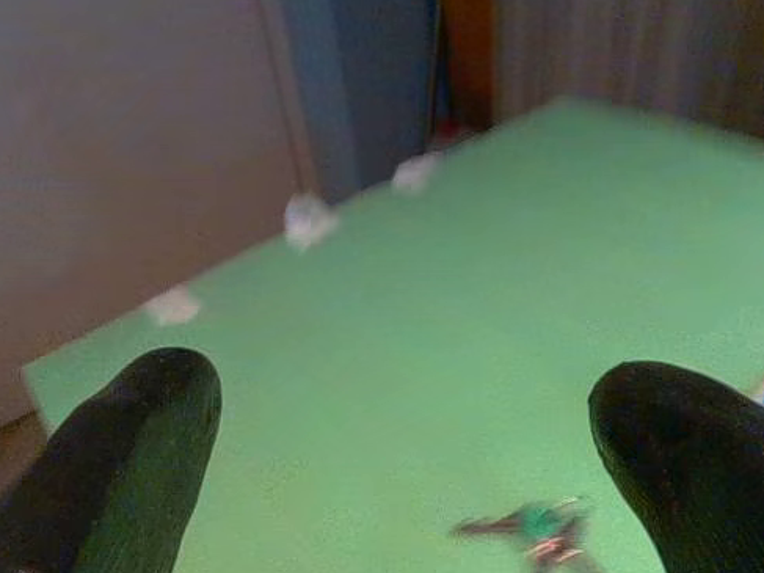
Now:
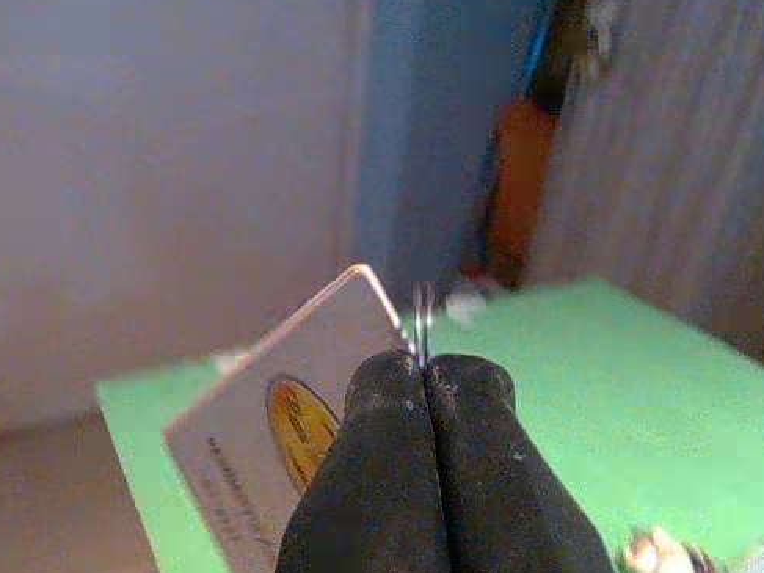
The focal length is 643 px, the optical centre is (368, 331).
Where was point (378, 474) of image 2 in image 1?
on the gripper
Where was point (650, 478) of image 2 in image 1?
[641, 309]
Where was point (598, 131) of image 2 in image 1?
out of view
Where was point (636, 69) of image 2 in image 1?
out of view
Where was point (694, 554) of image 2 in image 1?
hidden
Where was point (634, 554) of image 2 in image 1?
hidden
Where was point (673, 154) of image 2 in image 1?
out of view
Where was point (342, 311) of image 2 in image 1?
moved
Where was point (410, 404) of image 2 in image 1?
on the gripper
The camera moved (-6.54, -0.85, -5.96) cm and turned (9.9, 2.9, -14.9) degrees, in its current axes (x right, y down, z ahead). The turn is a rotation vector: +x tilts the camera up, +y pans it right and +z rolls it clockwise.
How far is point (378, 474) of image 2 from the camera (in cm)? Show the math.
Match in image 1: it moves with the camera, so can't triangulate
Depth: about 6.7 cm
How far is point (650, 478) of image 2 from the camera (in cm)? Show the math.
Match in image 1: (641, 309)
Lens distortion: small
Corrected for the turn = (641, 309) rotated by (-9.9, -2.9, 14.9) degrees = (590, 486)
Disparity in x = 590 - 650 = -60 px
Pixels from centre = 590 - 368 = 222 px
Depth = (focal length * move right - pixels from centre * move ahead) / disparity = (643 * (-6.54) - 222 * (-5.96)) / (-60) = (-4205.22 - (-1323.12)) / (-60) = -2882.1 / (-60) = 48.0 cm
